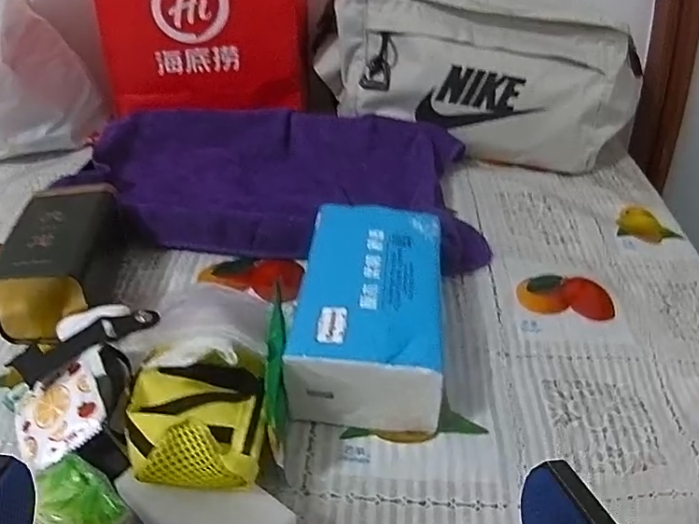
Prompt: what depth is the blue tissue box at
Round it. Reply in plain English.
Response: It's about 0.30 metres away.

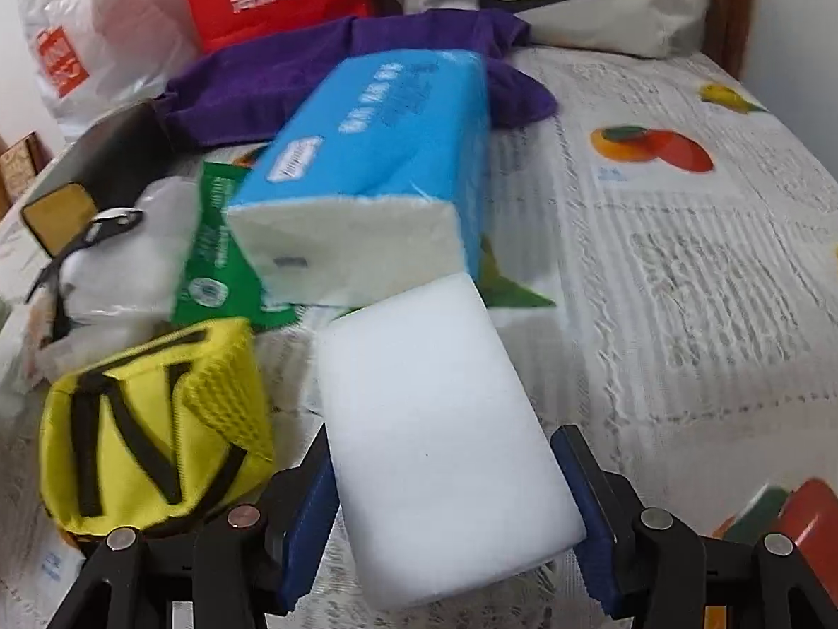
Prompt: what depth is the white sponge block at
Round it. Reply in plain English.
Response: It's about 0.09 metres away.

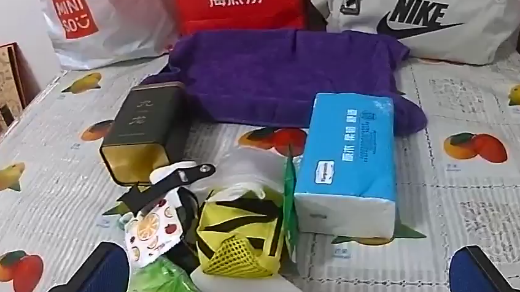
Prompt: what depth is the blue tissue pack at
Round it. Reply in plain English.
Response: It's about 0.32 metres away.

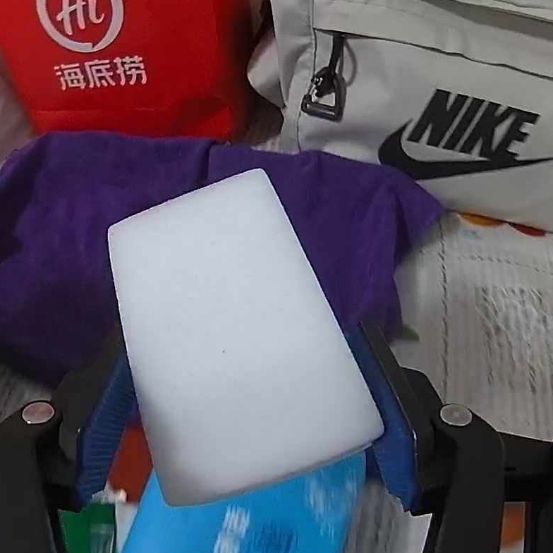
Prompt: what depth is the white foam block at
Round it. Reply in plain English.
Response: It's about 0.09 metres away.

